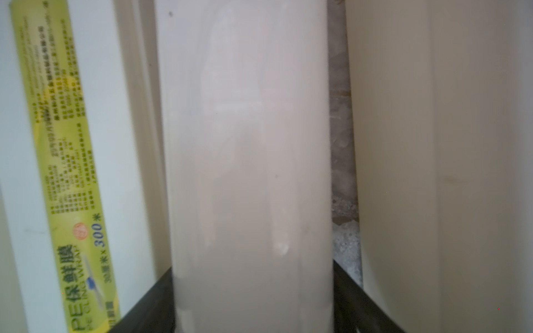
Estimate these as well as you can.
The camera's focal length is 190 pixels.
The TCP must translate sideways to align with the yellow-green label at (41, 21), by 9 centimeters to the left.
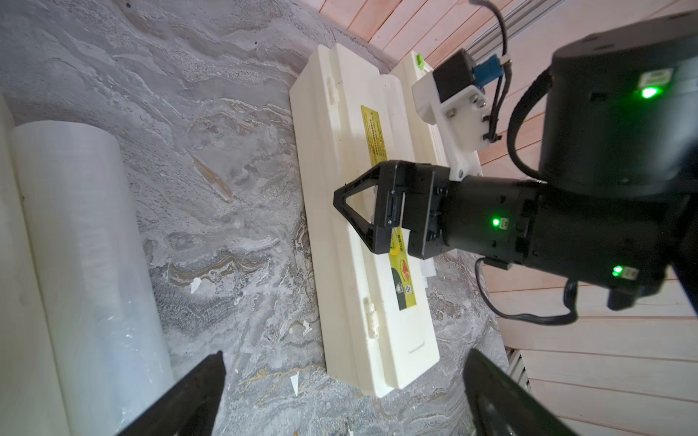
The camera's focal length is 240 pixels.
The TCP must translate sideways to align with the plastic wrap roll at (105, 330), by 13 centimeters to the left.
